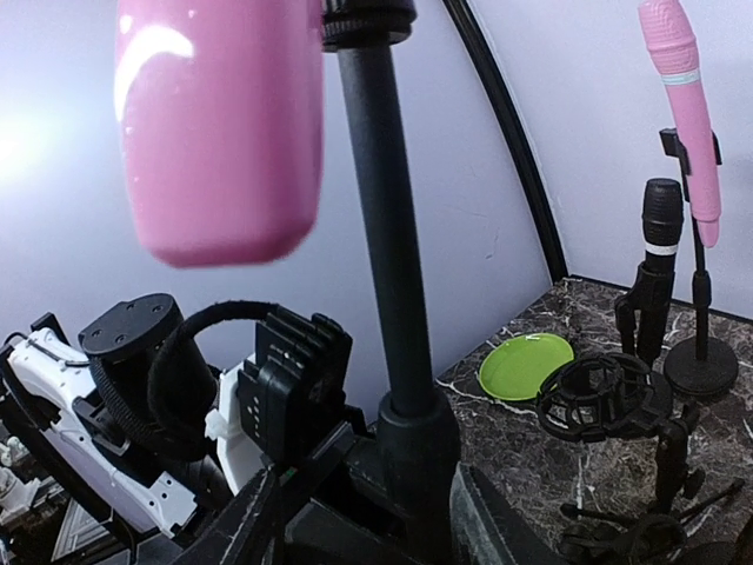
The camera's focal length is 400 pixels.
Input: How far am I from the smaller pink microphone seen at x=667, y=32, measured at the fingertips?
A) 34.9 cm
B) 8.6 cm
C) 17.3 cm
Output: A
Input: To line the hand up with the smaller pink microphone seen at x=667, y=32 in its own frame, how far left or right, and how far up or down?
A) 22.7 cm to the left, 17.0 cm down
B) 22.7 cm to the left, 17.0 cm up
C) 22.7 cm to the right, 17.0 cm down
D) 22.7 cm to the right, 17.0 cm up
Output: D
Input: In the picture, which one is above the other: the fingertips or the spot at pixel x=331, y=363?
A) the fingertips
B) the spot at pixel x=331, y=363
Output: B
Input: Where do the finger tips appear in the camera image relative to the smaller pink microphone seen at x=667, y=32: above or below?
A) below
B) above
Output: A
